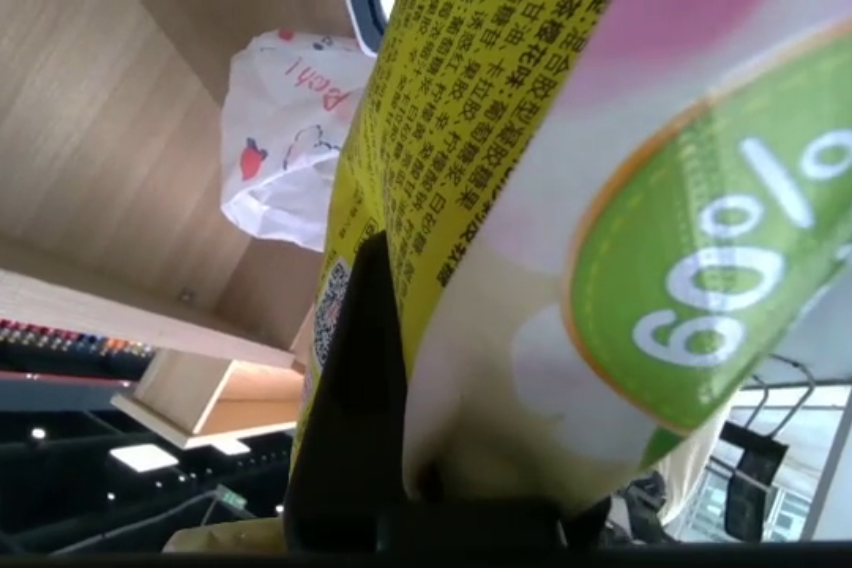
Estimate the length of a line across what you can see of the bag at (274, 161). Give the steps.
True span ≈ 16.8 cm
Endpoints: (254, 236), (310, 35)
Span in the image = sqrt((310 - 254)^2 + (236 - 35)^2) = 209 px
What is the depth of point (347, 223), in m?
0.129
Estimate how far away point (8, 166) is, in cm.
41.6
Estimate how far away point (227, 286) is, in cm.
83.1
